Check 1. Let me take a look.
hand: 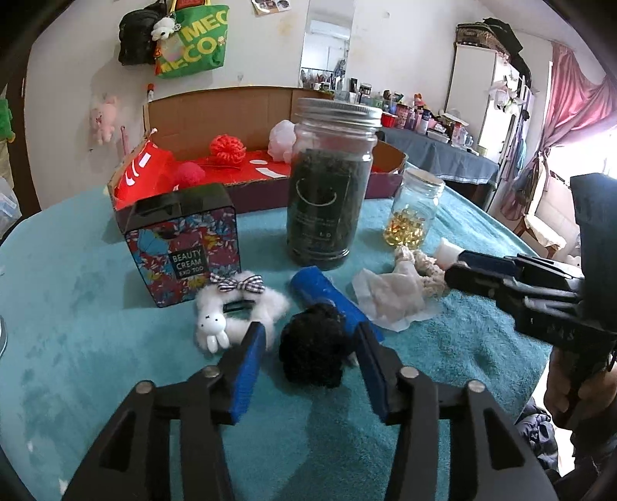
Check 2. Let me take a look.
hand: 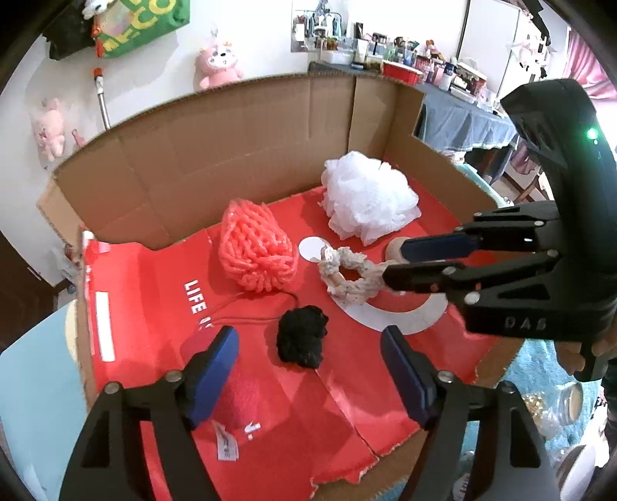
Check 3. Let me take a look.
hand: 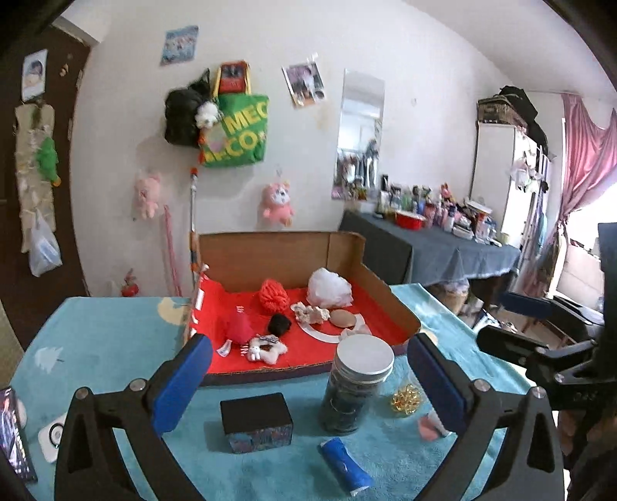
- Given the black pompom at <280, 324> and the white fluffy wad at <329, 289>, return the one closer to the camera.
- Should be the black pompom.
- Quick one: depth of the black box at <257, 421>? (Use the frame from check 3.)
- Depth: 188 millimetres.
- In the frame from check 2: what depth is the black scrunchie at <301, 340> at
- Depth: 143 millimetres.
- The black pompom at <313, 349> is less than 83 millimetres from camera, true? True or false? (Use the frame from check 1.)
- False.
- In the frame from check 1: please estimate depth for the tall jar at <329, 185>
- It's roughly 144 millimetres from the lens.
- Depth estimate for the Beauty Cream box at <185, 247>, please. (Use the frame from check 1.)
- 126 millimetres from the camera.
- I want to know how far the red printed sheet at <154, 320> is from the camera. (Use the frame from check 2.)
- I'd say 160 millimetres.
